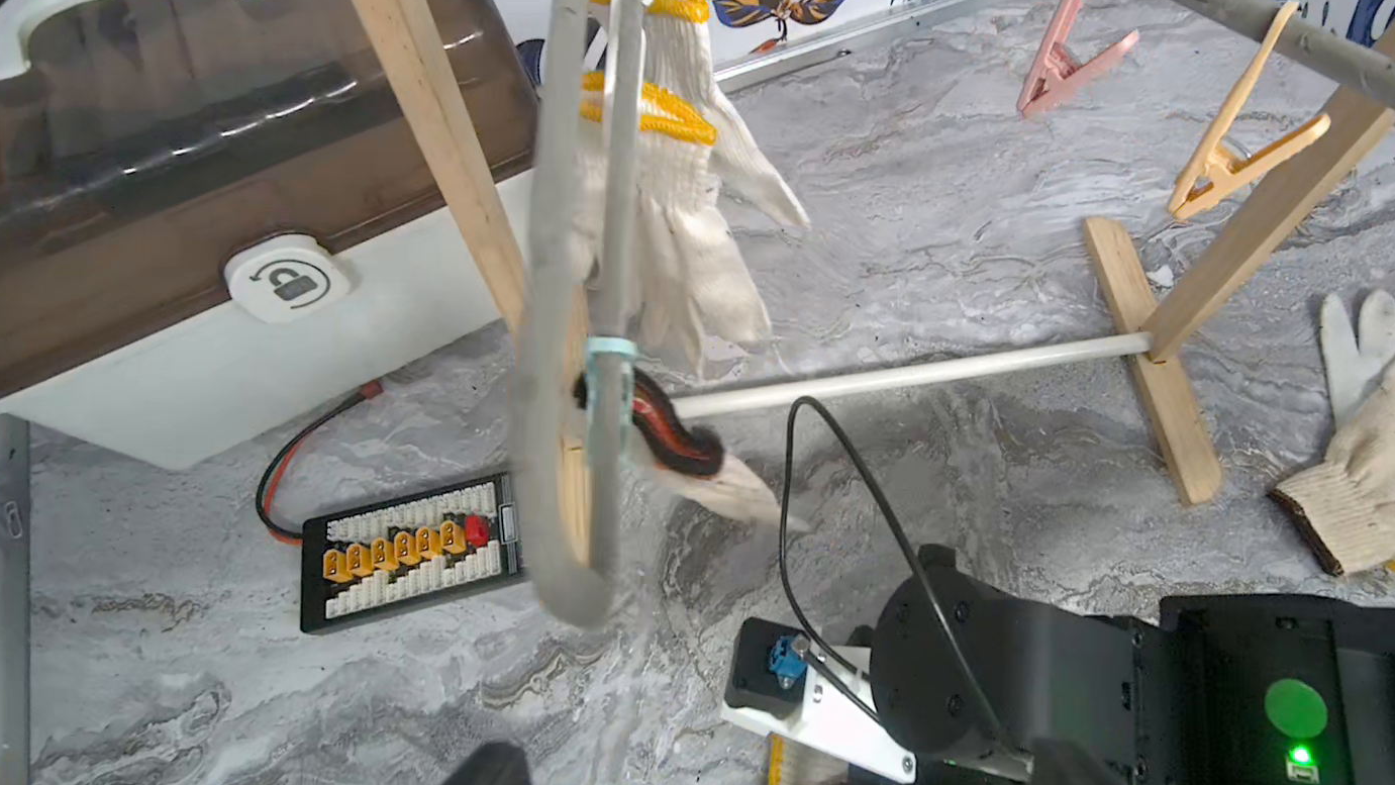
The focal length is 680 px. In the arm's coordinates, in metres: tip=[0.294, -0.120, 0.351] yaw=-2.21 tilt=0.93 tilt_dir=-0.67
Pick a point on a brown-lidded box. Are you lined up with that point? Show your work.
Brown-lidded box: at (142, 138)
Spot straight below the gripper: (766, 760)
Error right in the image ≈ -0.285 m
Error up in the image ≈ 0.238 m
Image right, in the arm's axes = (cos(yaw), sin(yaw)) = (cos(-2.21), sin(-2.21)) = (-0.597, -0.803)
Image up, in the arm's axes = (-sin(yaw), cos(yaw)) = (0.803, -0.597)
Move = error right * image right + error up * image up = -0.285 * (-0.597, -0.803) + 0.238 * (0.803, -0.597) = (0.361, 0.087) m
Goal = tip + move = (0.294, -0.120) + (0.361, 0.087) = (0.655, -0.033) m
Distance to move = sqrt(0.361^2 + 0.087^2) = 0.371 m
Lined up (within 0.02 m)? 0.371 >= 0.02, so no
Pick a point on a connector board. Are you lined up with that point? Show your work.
Connector board: at (410, 549)
Spot straight below the gripper: (766, 760)
Error right in the image ≈ -0.225 m
Error up in the image ≈ 0.113 m
Image right, in the arm's axes = (cos(yaw), sin(yaw)) = (cos(-2.21), sin(-2.21)) = (-0.597, -0.803)
Image up, in the arm's axes = (-sin(yaw), cos(yaw)) = (0.803, -0.597)
Move = error right * image right + error up * image up = -0.225 * (-0.597, -0.803) + 0.113 * (0.803, -0.597) = (0.225, 0.113) m
Goal = tip + move = (0.294, -0.120) + (0.225, 0.113) = (0.519, -0.007) m
Distance to move = sqrt(0.225^2 + 0.113^2) = 0.252 m
Lined up (within 0.02 m)? 0.252 >= 0.02, so no
